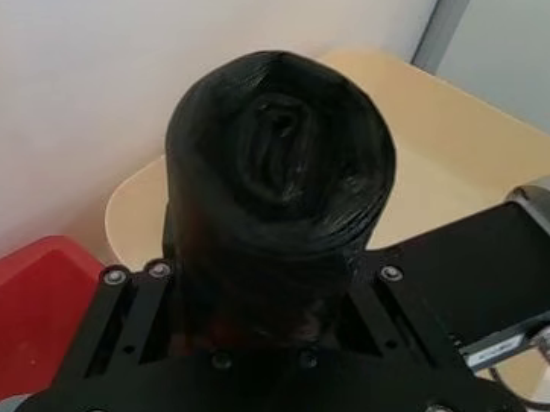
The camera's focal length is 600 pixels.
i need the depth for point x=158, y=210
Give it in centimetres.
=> It's roughly 39.6 cm from the lens.
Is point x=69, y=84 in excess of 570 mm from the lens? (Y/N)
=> N.
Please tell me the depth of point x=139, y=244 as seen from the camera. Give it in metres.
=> That's 0.377 m.
